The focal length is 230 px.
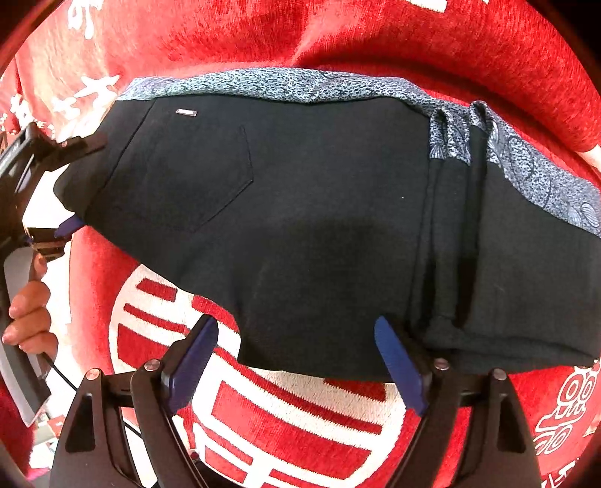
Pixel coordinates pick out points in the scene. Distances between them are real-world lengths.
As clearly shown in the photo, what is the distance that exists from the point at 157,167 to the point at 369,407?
0.824ft

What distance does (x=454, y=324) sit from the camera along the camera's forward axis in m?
0.091

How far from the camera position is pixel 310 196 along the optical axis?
0.136m

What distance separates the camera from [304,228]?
0.431 ft

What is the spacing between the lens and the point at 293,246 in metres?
0.132

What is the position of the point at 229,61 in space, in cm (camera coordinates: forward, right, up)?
(20.3, -8.1, 24.2)

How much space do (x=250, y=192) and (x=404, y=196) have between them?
100 millimetres

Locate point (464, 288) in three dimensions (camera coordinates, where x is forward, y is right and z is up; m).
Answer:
(0.091, 0.084, -0.016)

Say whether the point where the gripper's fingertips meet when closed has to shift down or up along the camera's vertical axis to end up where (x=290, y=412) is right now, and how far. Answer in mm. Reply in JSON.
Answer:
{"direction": "down", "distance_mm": 73}

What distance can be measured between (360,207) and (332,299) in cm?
5.4

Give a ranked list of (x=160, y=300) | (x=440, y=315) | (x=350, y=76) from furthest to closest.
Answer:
(x=160, y=300) → (x=350, y=76) → (x=440, y=315)

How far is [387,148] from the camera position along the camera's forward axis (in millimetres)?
125

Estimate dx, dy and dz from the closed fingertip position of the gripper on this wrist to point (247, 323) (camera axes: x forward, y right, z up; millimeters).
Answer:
(4, -30, -5)

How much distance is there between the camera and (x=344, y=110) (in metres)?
0.140

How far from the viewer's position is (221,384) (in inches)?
6.10

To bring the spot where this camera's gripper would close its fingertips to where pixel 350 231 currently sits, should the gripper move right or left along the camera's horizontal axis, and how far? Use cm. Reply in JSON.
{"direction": "right", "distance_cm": 3.0}

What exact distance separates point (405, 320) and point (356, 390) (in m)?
0.057

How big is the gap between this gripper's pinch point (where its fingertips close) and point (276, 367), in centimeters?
3.3

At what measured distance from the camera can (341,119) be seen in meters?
0.139

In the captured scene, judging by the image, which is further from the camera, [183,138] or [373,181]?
[183,138]

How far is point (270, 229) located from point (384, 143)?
9.1 cm

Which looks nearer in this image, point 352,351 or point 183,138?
point 352,351

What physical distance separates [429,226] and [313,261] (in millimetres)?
68

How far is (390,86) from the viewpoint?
0.389 ft

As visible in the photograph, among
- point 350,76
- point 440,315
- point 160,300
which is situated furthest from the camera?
point 160,300

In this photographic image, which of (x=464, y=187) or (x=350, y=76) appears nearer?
(x=464, y=187)

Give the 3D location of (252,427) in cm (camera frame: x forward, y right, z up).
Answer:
(14.1, -3.3, -13.3)
